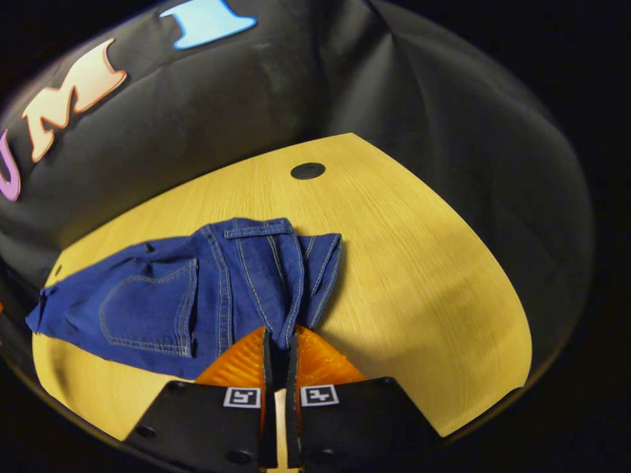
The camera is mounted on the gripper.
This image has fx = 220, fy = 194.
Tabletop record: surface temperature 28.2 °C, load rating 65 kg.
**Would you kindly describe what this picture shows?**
A gripper with orange fingers is at a blue denim garment lying on a yellow wooden table, with a black backdrop carrying colourful letters behind it.

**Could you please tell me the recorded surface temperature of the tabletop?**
28.2 °C

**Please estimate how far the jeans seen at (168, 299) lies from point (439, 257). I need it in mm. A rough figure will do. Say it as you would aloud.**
Two hundred sixty-five millimetres

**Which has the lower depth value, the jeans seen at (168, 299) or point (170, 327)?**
Point (170, 327)

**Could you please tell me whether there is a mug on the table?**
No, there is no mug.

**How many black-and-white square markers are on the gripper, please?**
There are two square markers on the gripper.

